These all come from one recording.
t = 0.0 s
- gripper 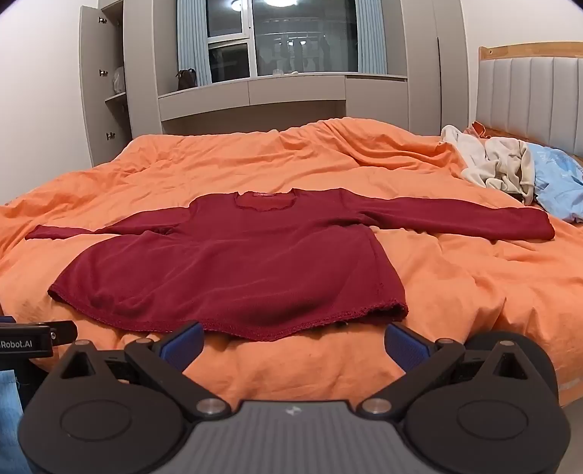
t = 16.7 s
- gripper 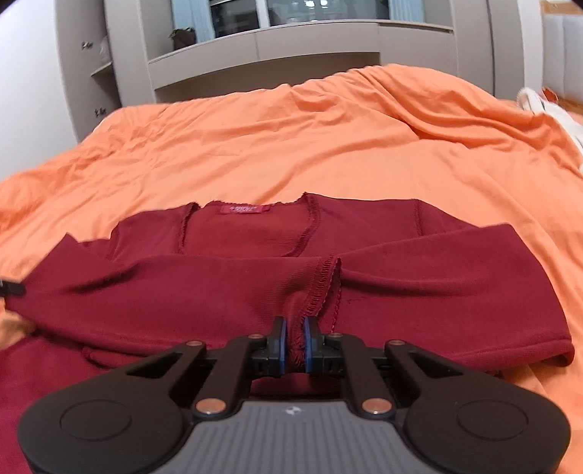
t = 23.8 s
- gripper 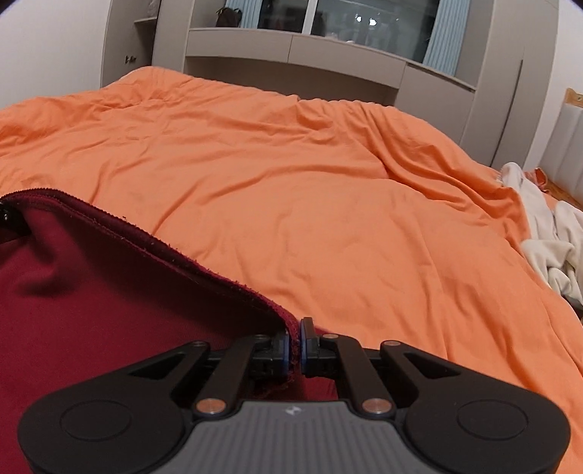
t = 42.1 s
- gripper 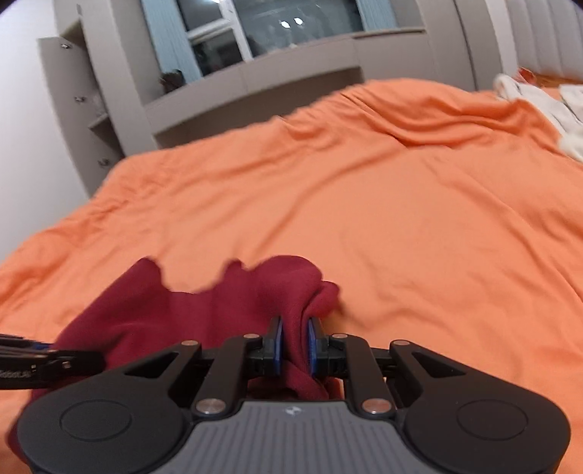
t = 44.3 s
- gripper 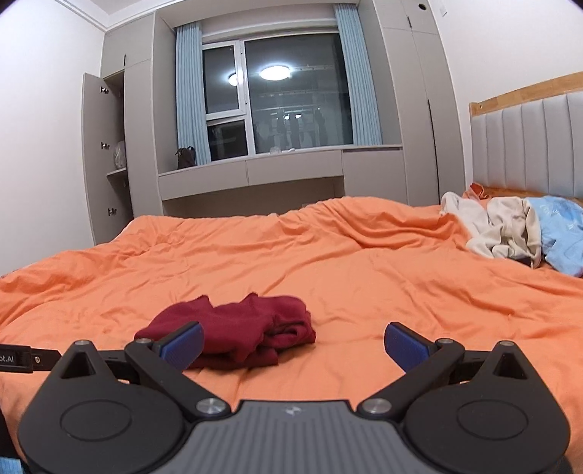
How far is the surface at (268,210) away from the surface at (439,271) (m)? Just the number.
1.767

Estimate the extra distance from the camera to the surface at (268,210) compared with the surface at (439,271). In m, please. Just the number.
1.663

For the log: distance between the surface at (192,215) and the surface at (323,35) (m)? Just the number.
2.354

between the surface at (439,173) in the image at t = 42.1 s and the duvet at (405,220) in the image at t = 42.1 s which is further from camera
surface at (439,173) in the image at t = 42.1 s

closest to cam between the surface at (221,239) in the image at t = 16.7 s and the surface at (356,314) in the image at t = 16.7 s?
surface at (356,314) in the image at t = 16.7 s

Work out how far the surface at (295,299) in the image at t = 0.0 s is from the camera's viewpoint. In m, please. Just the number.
0.243

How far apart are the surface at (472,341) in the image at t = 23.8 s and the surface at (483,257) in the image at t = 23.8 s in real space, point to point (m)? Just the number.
0.166

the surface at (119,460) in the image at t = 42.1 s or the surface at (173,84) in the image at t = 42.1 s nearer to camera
surface at (119,460) in the image at t = 42.1 s

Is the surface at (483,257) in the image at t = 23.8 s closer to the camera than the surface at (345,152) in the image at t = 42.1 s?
yep

